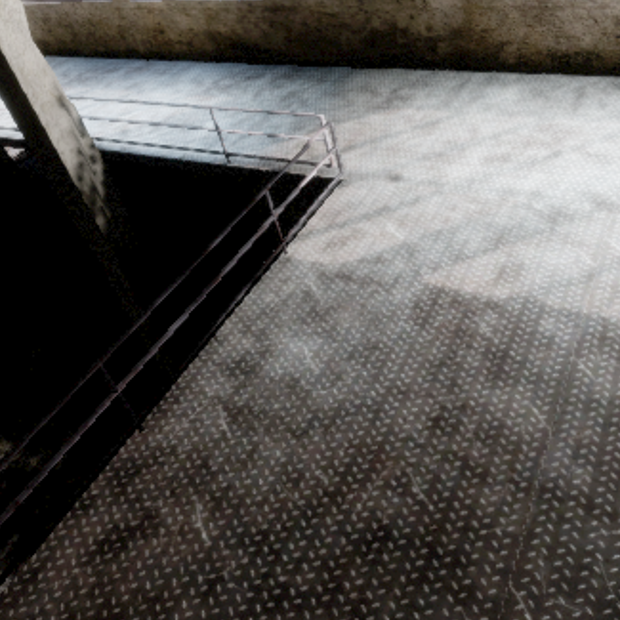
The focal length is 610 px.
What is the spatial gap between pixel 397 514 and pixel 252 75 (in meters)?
6.73

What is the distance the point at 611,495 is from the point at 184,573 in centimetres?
229

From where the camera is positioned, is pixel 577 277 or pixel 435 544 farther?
pixel 577 277

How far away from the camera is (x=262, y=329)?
15.3ft

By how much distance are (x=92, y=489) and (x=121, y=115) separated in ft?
18.8

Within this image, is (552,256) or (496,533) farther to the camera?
(552,256)

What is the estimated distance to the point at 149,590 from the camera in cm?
346

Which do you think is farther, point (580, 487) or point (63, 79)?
point (63, 79)

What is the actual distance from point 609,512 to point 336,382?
1789 mm

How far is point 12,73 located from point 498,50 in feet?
17.3

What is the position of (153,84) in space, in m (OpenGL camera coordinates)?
(-2.22, 3.29, -8.83)

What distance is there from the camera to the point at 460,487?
3.41 meters

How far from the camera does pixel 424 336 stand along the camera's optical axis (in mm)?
4235

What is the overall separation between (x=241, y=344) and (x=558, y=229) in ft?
8.65

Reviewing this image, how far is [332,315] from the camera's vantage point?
15.1ft

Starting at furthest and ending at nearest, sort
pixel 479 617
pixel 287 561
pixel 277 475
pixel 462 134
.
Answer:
1. pixel 462 134
2. pixel 277 475
3. pixel 287 561
4. pixel 479 617

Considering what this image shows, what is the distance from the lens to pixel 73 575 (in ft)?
11.9

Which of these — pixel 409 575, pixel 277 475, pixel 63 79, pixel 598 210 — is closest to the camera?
pixel 409 575

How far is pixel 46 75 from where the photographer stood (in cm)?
670

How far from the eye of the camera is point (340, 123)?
679 centimetres

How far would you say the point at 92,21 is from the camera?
9.69 meters

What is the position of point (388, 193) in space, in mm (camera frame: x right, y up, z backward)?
(751, 1100, -5576)

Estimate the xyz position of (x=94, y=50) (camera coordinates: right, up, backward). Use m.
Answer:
(-3.51, 4.32, -10.14)
